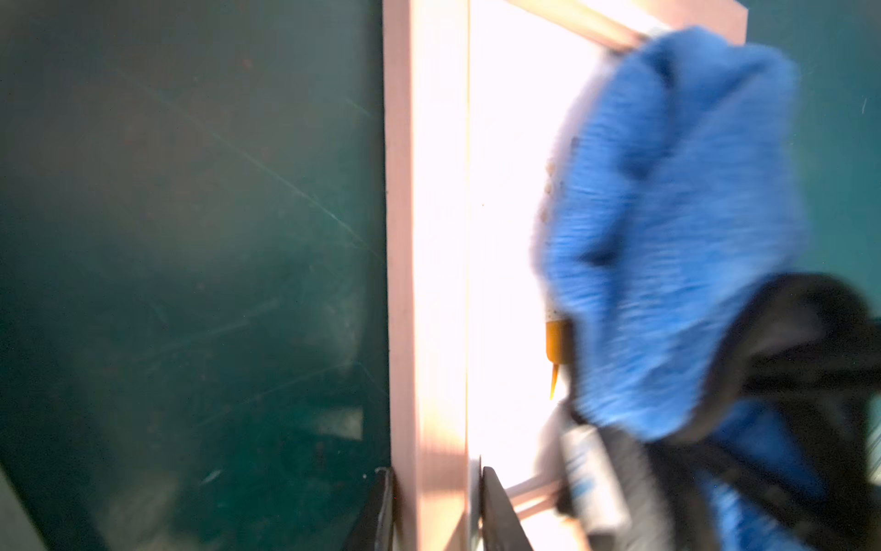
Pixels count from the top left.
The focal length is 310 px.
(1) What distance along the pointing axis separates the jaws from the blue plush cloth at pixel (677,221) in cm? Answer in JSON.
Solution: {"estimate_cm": 1.6}
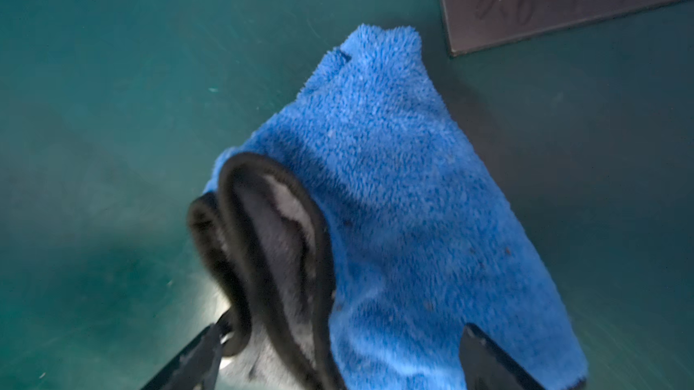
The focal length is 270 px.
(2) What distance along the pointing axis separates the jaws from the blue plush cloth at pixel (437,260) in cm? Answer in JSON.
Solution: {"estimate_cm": 2.0}
